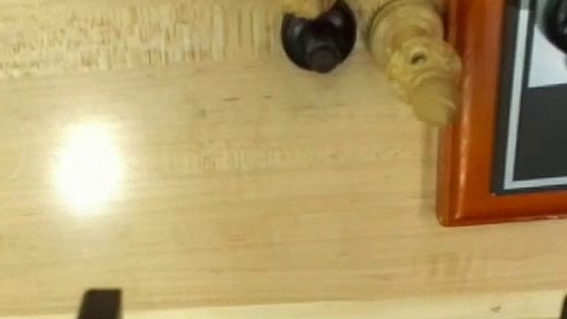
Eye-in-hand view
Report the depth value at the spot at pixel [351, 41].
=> Approximately 31.3 centimeters
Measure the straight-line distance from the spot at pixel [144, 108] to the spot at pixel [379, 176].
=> Approximately 11.2 centimeters
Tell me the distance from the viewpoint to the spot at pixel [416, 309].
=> Approximately 40.5 centimeters
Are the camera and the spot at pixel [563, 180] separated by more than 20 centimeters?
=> Yep
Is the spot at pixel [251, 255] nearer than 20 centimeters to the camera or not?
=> Nope
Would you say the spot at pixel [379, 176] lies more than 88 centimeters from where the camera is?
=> Nope
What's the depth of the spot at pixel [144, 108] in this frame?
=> Approximately 35.2 centimeters
